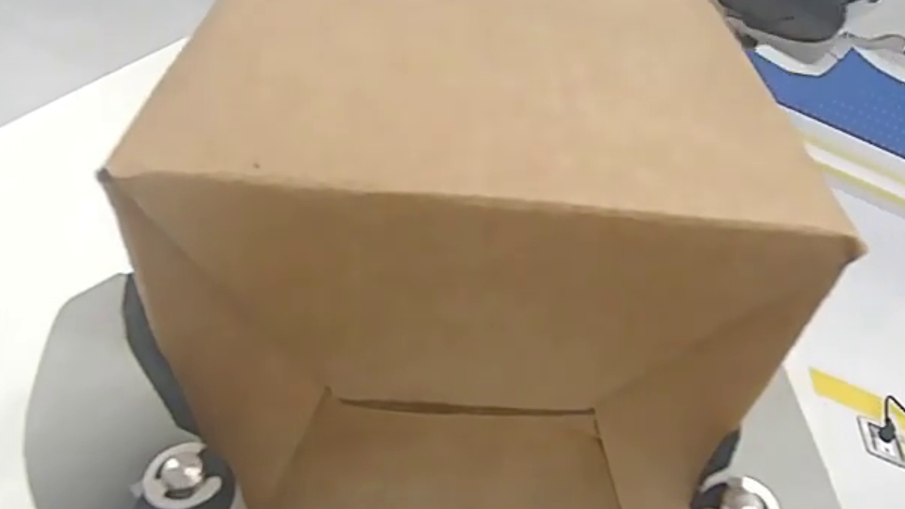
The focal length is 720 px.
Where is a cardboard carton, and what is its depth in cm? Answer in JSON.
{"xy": [480, 238], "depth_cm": 7.6}
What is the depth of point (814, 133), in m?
2.946
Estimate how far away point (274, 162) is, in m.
0.071
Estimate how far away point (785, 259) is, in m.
0.079
